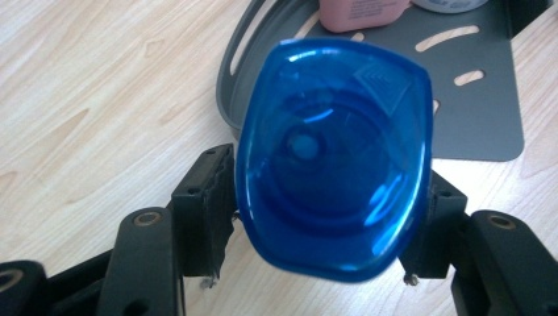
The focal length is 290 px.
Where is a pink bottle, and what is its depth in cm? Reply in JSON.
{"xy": [345, 15], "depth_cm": 20.8}
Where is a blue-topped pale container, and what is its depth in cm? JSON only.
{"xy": [316, 99], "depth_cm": 8.3}
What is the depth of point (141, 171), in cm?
21.8
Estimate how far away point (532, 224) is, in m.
0.198
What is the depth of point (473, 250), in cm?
6.8
